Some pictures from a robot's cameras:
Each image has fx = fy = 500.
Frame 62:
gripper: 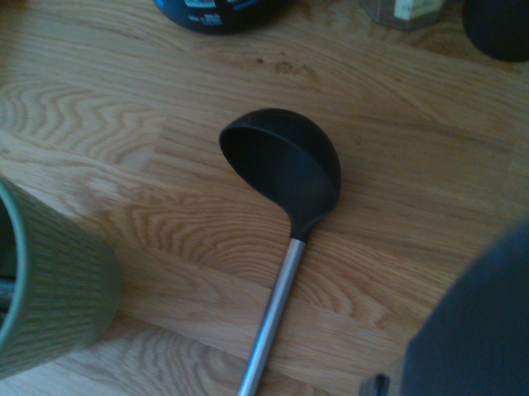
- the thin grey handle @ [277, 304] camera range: 34.0 centimeters.
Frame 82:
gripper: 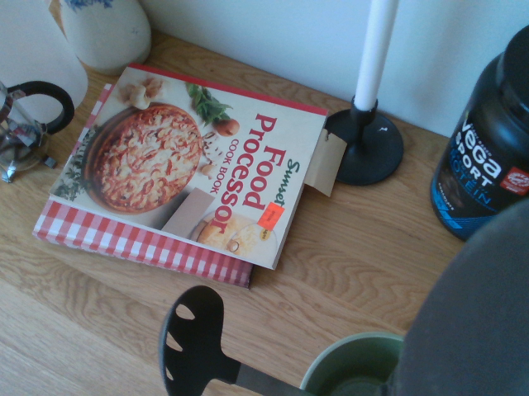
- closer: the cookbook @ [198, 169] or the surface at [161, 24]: The cookbook @ [198, 169].
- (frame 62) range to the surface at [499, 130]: 35.7 centimeters.
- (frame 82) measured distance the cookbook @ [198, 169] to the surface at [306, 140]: 13.1 centimeters.
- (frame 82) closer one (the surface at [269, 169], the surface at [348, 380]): The surface at [348, 380].
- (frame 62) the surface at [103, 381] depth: 35.6 centimeters.
